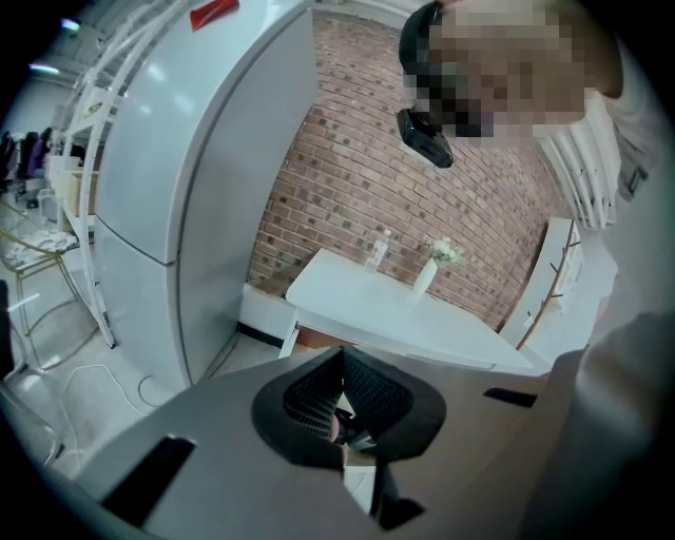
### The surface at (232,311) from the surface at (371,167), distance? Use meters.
1.075 m.

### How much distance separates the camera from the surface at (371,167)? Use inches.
28.9 in.

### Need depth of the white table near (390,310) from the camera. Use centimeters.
44.4 cm.

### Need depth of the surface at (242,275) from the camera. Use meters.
0.761 m.

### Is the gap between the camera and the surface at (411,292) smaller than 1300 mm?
Yes.

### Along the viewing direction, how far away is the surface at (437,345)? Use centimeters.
34.8 cm.

